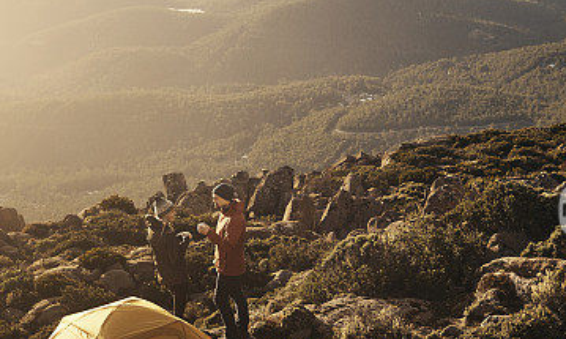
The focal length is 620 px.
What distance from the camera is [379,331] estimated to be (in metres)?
12.7

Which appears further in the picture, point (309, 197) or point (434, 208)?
point (309, 197)

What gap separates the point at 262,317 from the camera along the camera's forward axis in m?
16.0

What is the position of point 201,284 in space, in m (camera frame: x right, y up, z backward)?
(-2.80, -3.96, -20.77)

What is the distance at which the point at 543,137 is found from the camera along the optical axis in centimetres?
4745

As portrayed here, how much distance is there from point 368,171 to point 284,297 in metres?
21.5

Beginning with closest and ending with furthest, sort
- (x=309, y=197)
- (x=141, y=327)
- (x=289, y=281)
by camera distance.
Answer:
(x=141, y=327), (x=289, y=281), (x=309, y=197)

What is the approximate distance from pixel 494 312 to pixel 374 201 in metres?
14.9

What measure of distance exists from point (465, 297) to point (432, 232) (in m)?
2.49

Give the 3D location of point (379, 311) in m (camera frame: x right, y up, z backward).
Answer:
(2.25, -3.36, -14.32)

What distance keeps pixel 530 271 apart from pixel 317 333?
17.5 ft

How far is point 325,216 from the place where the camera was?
2793 cm

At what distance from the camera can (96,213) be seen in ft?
111

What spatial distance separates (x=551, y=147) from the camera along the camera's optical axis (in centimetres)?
4382

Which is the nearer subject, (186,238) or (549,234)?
(186,238)

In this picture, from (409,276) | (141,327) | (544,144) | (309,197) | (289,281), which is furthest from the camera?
(544,144)

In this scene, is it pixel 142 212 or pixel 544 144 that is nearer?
pixel 142 212

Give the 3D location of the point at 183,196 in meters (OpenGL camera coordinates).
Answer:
(-5.94, -1.68, -36.79)

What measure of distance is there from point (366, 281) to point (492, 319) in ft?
13.6

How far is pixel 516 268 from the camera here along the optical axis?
1505 cm

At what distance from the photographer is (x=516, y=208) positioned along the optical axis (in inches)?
735

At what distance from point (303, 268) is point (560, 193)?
8938mm

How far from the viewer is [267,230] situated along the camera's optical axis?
89.1ft
